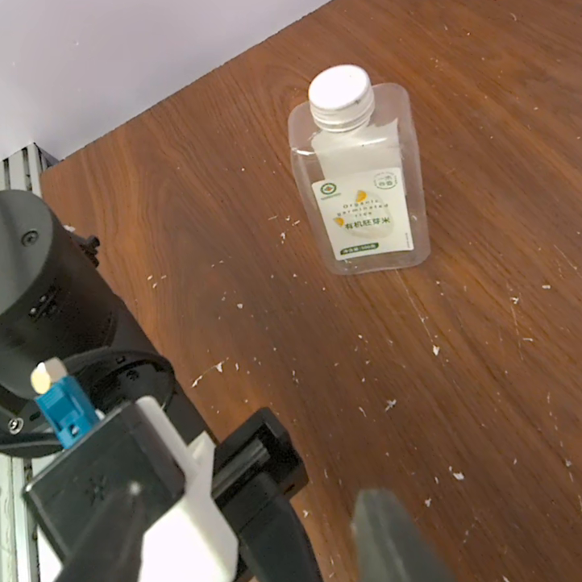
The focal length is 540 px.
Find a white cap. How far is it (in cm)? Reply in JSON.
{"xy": [342, 87], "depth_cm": 33.7}
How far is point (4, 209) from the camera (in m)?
0.231
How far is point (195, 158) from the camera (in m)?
0.606
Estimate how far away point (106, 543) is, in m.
0.071
